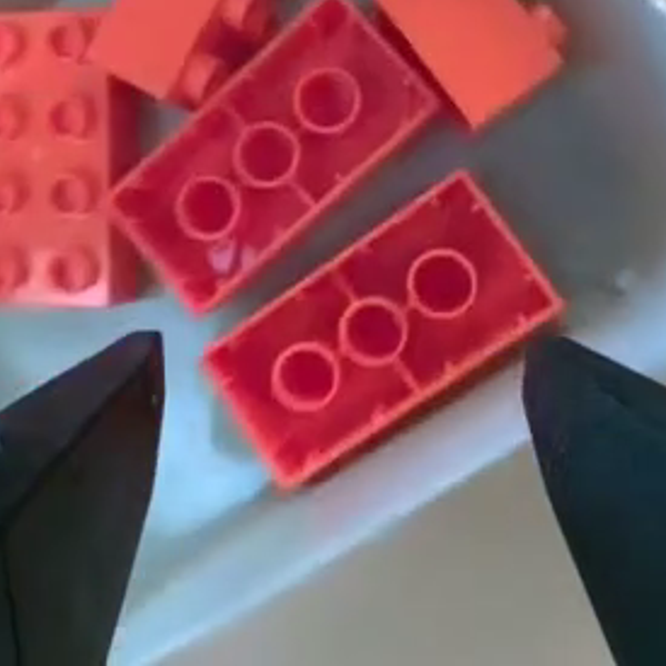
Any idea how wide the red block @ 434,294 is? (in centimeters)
approximately 3.2 cm
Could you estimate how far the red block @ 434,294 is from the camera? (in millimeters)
approximately 151 mm
